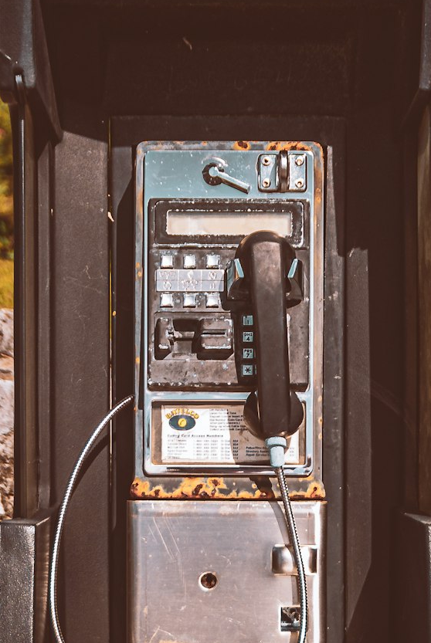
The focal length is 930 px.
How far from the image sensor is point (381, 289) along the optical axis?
1.80 metres

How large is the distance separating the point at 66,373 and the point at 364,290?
0.60 m

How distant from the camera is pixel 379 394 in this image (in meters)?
1.79

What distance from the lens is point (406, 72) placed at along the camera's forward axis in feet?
5.55

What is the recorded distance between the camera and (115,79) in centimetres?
180

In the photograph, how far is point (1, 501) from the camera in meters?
2.57

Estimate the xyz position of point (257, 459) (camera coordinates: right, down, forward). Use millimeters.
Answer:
(75, 247, 1670)

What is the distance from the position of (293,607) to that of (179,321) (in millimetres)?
548

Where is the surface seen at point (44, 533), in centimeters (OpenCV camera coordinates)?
(-29, 36, 161)

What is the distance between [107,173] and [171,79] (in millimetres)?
223

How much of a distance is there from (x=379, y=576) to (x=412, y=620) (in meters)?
0.18

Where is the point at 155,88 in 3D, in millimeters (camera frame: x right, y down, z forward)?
(-117, -456, 1808)

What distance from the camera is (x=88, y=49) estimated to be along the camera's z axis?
70.0 inches

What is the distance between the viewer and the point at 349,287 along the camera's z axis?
1788 mm

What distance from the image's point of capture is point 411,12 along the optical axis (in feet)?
5.40

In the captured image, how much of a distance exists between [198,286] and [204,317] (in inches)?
2.2

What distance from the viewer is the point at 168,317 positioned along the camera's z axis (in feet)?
5.48

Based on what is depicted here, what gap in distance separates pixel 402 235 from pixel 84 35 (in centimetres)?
72
